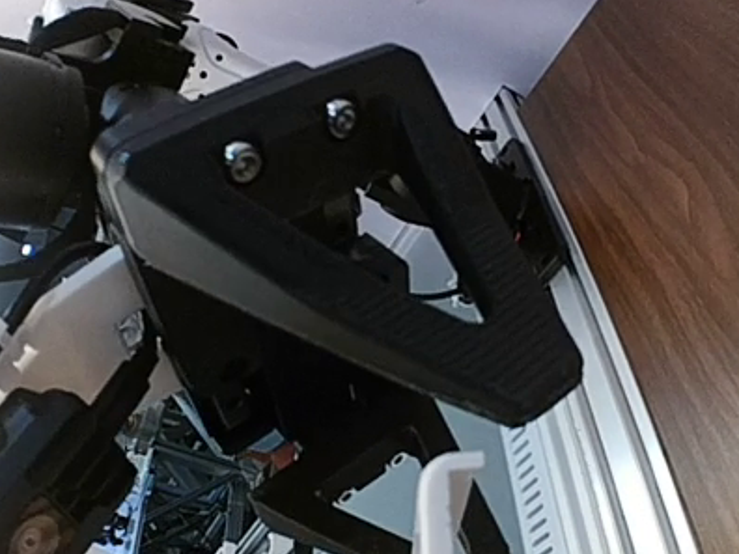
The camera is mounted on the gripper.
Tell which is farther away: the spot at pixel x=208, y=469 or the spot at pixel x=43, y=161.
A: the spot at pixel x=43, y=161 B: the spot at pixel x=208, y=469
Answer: B
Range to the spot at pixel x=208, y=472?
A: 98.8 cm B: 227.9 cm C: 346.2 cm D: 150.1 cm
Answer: C
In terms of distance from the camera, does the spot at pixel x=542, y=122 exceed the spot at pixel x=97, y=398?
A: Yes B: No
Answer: A
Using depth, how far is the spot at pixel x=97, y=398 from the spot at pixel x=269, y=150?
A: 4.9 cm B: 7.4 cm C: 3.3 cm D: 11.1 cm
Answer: B
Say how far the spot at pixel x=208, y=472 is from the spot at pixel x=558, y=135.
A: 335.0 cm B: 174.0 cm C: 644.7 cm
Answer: A
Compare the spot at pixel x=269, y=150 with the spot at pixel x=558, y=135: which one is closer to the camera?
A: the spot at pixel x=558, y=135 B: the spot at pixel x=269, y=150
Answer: B
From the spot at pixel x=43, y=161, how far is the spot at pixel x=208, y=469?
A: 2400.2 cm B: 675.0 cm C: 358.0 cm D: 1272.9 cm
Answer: C
